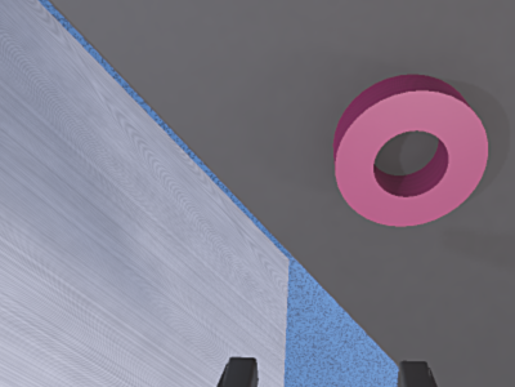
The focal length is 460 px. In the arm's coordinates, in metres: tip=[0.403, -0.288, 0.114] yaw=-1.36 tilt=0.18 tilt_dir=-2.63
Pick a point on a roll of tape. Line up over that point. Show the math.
Roll of tape: at (397, 115)
Going straight down, the gripper lands at: (318, 174)
Error right in the picture ≈ 0.031 m
Error up in the picture ≈ 0.036 m
Picture right, in the arm's axes = (cos(yaw), sin(yaw)) = (cos(-1.36), sin(-1.36)) = (0.209, -0.978)
Picture up, in the arm's axes = (-sin(yaw), cos(yaw)) = (0.978, 0.209)
Move = error right · picture right + error up · picture up = 0.031 · (0.209, -0.978) + 0.036 · (0.978, 0.209) = (0.042, -0.023) m
Goal = tip + move = (0.403, -0.288) + (0.042, -0.023) = (0.445, -0.311) m
Distance to move = √(0.042² + (-0.023)²) = 0.048 m
Lined up before moving (within 0.02 m)? 0.048 ≥ 0.02, so no
